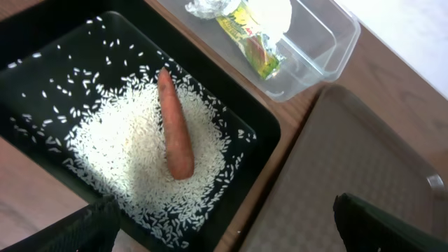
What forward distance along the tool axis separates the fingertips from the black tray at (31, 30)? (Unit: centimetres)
~16.7 cm
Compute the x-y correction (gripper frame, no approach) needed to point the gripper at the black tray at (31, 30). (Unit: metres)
0.189 m to the left, 0.060 m up
